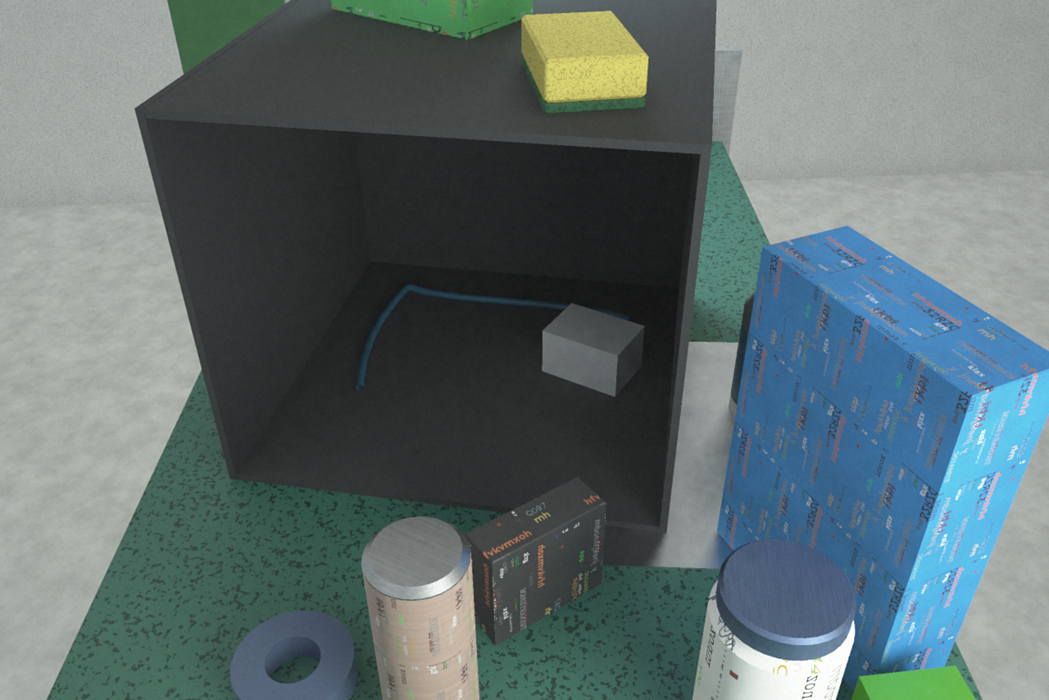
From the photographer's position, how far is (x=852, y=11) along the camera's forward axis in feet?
9.387

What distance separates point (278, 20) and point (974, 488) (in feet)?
1.779

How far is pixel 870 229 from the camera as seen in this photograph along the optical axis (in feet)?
9.436

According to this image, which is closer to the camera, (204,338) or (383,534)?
(383,534)

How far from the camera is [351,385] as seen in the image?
30.13 inches

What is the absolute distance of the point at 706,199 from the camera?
1.059 metres

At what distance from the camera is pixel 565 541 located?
550 millimetres

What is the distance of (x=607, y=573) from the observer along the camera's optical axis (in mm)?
607

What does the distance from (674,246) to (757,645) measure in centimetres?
51.3

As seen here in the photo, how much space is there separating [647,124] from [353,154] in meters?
0.430

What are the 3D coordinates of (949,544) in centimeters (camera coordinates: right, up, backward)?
(21.3, -9.7, -46.2)

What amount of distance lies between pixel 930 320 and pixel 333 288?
543mm

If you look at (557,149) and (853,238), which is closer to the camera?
(853,238)

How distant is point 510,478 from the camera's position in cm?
67.3

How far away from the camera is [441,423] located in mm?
725

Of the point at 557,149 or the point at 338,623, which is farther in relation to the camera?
the point at 557,149

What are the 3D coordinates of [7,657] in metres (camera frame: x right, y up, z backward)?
(-0.898, -0.535, -1.605)
